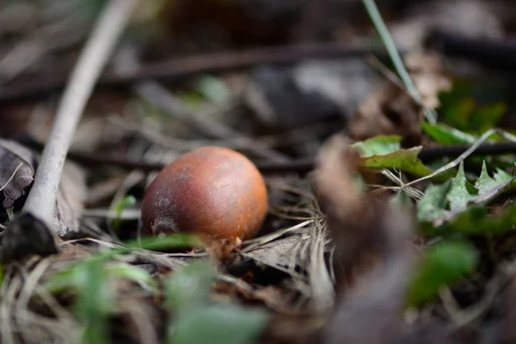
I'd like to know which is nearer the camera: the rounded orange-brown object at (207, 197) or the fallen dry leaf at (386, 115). The rounded orange-brown object
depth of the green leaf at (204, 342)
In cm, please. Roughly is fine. About 13 cm
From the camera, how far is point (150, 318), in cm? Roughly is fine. About 15 cm
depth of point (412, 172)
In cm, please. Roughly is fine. About 18 cm
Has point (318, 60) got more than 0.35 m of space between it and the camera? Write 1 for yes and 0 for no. 0
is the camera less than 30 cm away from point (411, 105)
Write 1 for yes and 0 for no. 1
